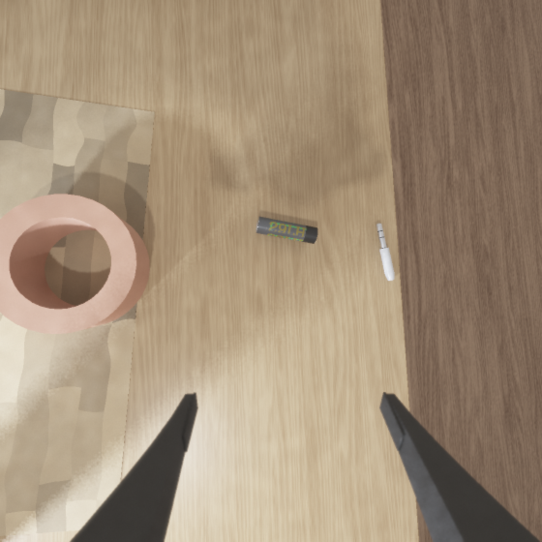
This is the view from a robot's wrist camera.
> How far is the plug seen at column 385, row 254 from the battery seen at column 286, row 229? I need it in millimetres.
120 mm.
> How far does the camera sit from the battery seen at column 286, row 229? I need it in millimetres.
306 mm.
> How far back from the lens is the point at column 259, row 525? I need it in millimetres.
295 mm.
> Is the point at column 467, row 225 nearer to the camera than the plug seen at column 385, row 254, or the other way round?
The plug seen at column 385, row 254.
